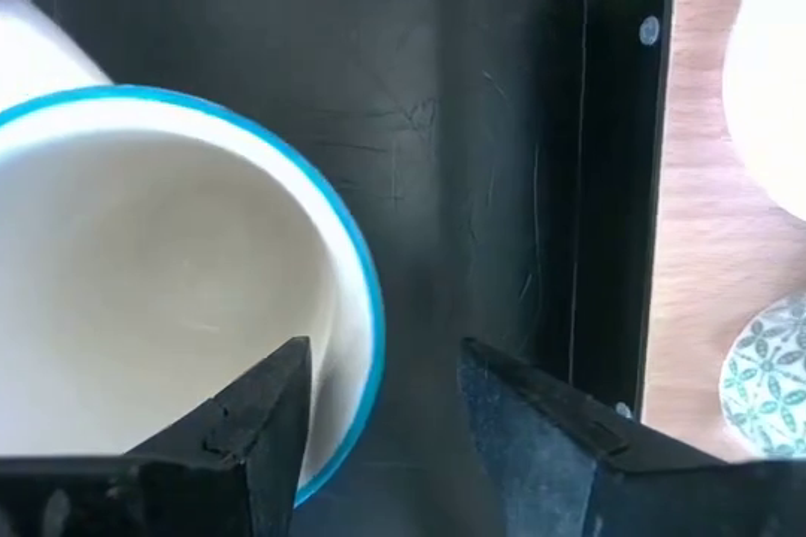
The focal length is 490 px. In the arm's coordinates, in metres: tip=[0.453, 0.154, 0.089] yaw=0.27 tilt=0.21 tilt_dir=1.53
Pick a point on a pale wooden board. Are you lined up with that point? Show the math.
Pale wooden board: at (735, 255)
Going straight down, the gripper lands at: (352, 283)
Offset right in the picture ≈ 0.124 m
Offset up in the picture ≈ 0.017 m
Picture right, in the arm's axes = (cos(yaw), sin(yaw)) = (cos(0.27), sin(0.27)) = (0.964, 0.267)
Picture up, in the arm's axes = (-sin(yaw), cos(yaw)) = (-0.267, 0.964)
Move = offset right · picture right + offset up · picture up = 0.124 · (0.964, 0.267) + 0.017 · (-0.267, 0.964) = (0.115, 0.049) m
New position = tip + move = (0.453, 0.154) + (0.115, 0.049) = (0.568, 0.203) m
Length of the move = √(0.115² + 0.049²) = 0.125 m
Lined up (within 0.02 m)? 0.125 ≥ 0.02, so no
